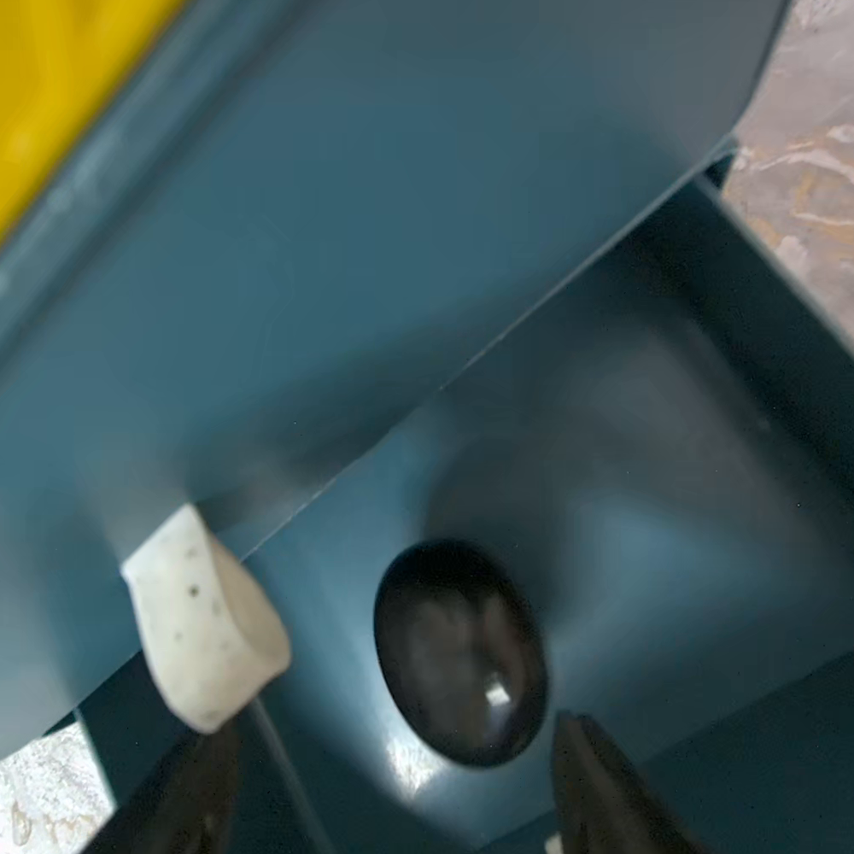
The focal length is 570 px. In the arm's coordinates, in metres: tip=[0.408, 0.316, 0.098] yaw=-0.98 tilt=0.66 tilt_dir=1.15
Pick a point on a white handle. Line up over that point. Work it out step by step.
White handle: pixel (205, 628)
Going straight down, the gripper lands at: (474, 661)
Gap right in the picture ~ -0.009 m
Gap up in the picture ~ 0.026 m
Picture right, in the arm's axes = (cos(yaw), sin(yaw)) = (cos(-0.98), sin(-0.98)) = (0.557, -0.830)
Picture up, in the arm's axes = (-sin(yaw), cos(yaw)) = (0.830, 0.557)
Move = gap right * picture right + gap up * picture up = -0.009 * (0.557, -0.830) + 0.026 * (0.830, 0.557) = (0.017, 0.022) m
New position = tip + move = (0.408, 0.316) + (0.017, 0.022) = (0.425, 0.338) m
Length of the move = sqrt(0.017**2 + 0.022**2) = 0.028 m
Lined up to begin with (within 0.02 m)? 0.028 >= 0.02, so no
